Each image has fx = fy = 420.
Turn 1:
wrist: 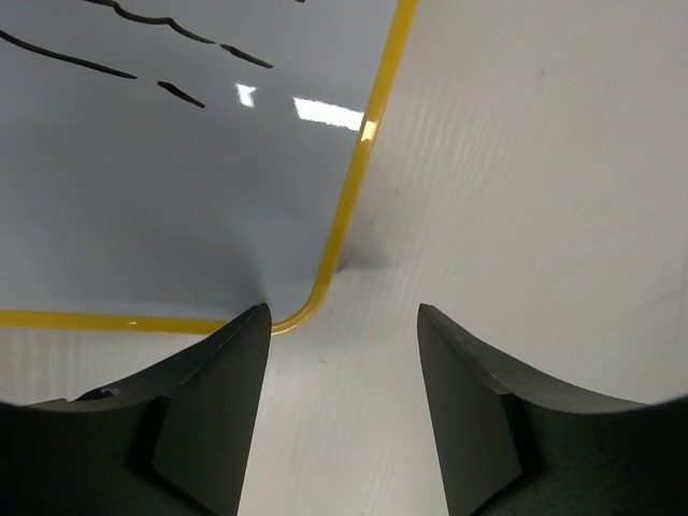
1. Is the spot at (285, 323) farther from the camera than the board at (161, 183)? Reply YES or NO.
YES
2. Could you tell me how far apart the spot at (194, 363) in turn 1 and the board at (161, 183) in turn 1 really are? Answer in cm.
about 6.0 cm
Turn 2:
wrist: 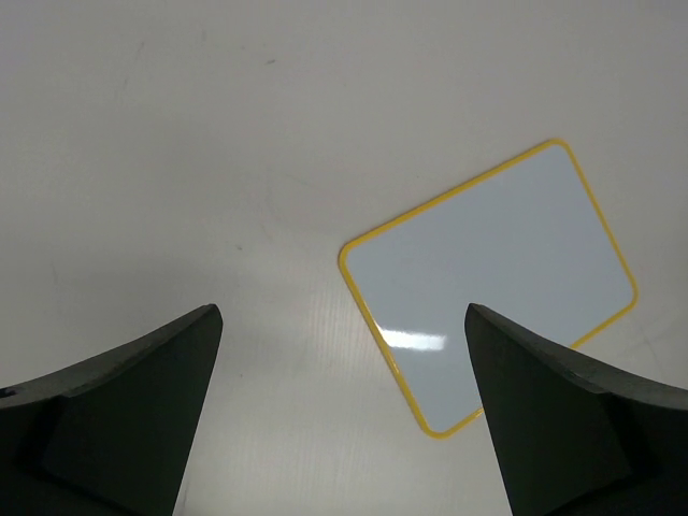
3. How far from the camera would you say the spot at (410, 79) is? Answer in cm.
about 44.0 cm
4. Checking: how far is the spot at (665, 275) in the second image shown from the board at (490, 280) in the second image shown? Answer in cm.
about 23.9 cm
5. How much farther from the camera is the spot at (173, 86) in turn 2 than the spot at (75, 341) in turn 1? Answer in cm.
24.5 cm
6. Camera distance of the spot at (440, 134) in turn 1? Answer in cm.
about 14.9 cm
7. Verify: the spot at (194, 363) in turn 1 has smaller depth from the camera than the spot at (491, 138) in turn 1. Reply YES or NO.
YES
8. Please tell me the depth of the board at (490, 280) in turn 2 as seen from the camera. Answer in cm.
about 43.6 cm
